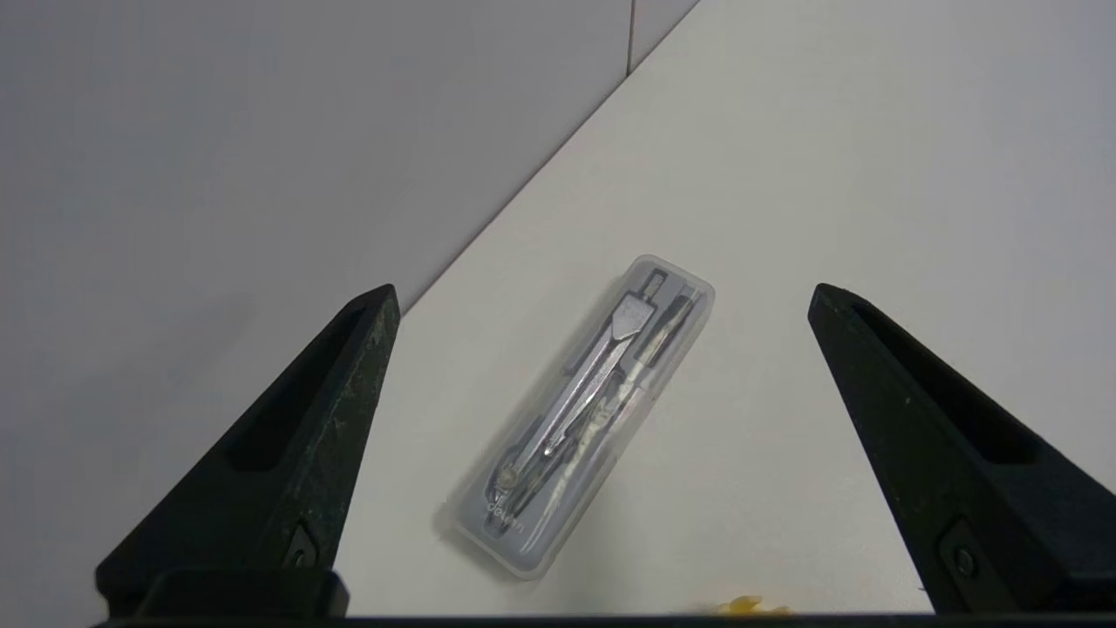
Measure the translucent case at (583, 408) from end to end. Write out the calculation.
True size ≈ 13.4 cm
Opposite edges: (488, 552), (678, 267)
Size in the image = √((678 − 488)² + (552 − 267)²) = 343 px
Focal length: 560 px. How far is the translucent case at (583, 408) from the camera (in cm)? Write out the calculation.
Depth = focal length × true size / size in the image = 560 × 13.4 / 343 = 21.9 cm
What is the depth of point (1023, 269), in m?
0.249
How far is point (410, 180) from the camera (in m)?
0.217
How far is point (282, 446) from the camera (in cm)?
8.2
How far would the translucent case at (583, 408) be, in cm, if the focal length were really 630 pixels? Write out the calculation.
Depth = focal length × true size / size in the image = 630 × 13.4 / 343 = 24.6 cm
